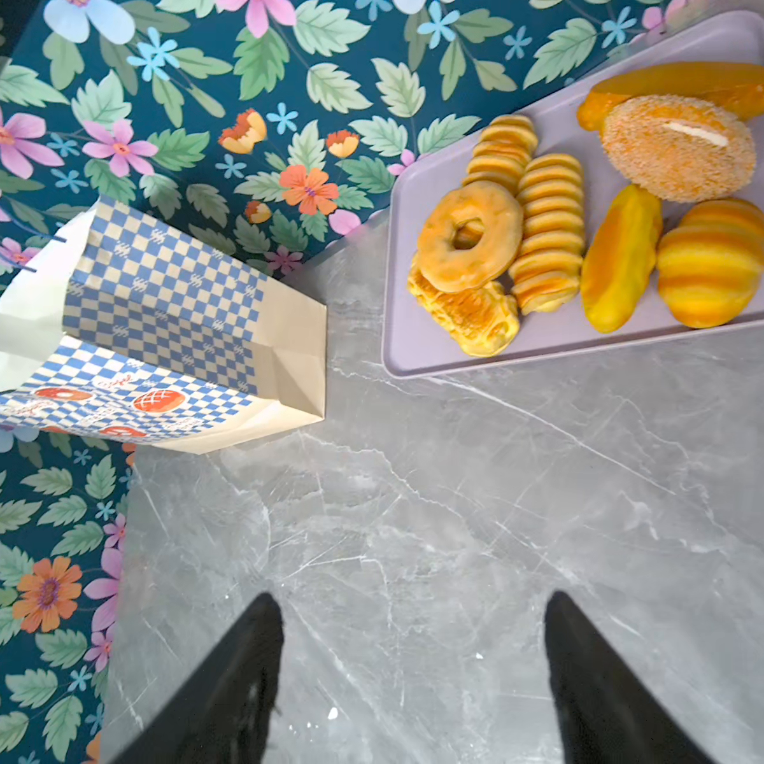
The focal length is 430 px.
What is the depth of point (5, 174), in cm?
49.5
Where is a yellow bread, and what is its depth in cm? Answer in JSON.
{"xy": [478, 314], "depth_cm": 39.7}
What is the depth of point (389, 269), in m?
0.534
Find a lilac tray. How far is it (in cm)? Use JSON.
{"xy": [733, 35], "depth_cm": 37.9}
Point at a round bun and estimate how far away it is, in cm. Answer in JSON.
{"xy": [678, 144], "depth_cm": 30.9}
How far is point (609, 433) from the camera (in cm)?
34.8
